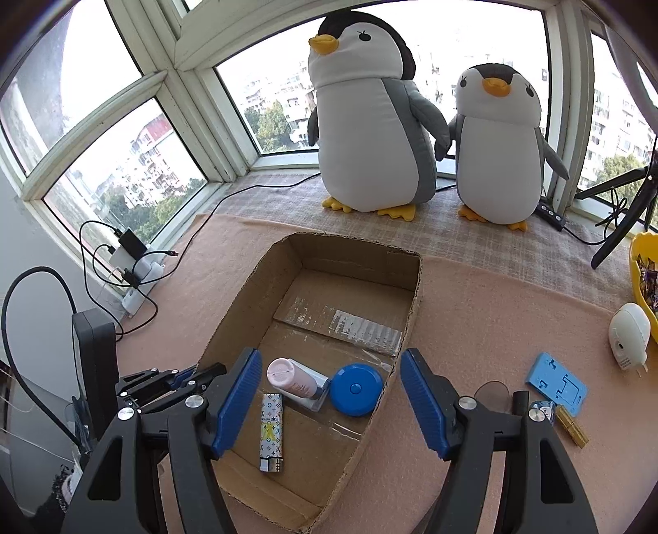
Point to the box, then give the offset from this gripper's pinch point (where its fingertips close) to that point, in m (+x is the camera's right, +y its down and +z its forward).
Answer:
[415,300], offset (0.067, -0.025, 0.065)

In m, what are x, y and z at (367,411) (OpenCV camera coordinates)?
(0.032, 0.109, 0.199)

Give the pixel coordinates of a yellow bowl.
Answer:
(644, 271)

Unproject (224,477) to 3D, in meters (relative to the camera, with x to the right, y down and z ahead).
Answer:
(-0.092, 0.167, 0.161)

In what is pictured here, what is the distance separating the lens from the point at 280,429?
21.0cm

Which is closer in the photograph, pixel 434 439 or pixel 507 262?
pixel 434 439

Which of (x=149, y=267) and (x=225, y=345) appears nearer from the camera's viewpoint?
(x=225, y=345)

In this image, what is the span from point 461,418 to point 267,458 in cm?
20.1

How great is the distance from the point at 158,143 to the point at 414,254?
628mm

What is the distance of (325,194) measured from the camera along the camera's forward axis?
17.05 inches

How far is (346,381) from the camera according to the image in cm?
21.9

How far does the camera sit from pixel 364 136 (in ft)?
0.90

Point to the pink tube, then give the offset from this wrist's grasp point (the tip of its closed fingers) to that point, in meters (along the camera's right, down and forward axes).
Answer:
(292, 380), offset (-0.025, 0.024, 0.024)

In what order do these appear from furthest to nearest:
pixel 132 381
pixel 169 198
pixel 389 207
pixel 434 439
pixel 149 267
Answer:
pixel 169 198 > pixel 149 267 > pixel 389 207 > pixel 132 381 > pixel 434 439

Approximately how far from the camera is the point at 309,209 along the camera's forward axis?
0.42 meters

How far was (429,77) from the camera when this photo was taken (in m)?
0.26

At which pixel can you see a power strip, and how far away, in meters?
(131, 301), 0.409 meters

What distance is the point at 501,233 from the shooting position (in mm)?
279

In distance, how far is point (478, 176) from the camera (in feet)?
0.82

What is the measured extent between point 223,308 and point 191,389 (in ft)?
0.56

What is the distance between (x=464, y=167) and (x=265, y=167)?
46.8cm
